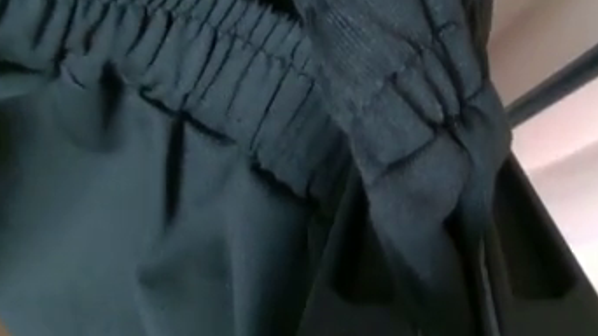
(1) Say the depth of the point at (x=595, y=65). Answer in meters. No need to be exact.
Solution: approximately 0.34 m
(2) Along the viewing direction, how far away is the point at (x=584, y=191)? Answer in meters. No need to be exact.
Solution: approximately 0.78 m
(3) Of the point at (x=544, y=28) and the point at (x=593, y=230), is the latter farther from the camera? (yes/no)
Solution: yes
